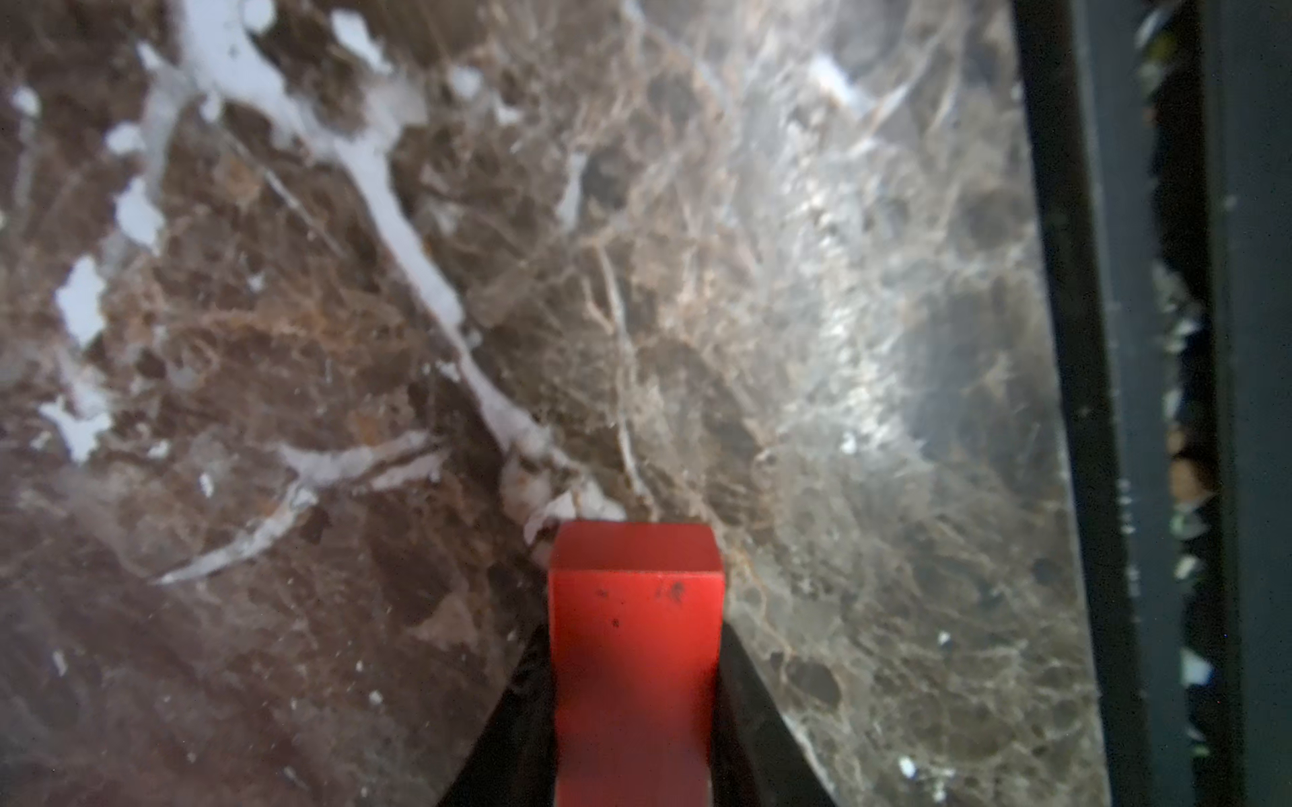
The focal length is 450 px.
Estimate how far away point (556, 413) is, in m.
0.084
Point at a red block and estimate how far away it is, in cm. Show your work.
Position in the image: (634, 578)
Endpoints: (552, 664), (717, 664)
Size in the image = 717 - 552 = 165 px
Real size ≈ 2.9 cm
Depth = focal length * real size / size in the image = 450 * 2.9 / 165 = 7.9 cm
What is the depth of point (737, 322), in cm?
7.8
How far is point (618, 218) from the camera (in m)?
0.075
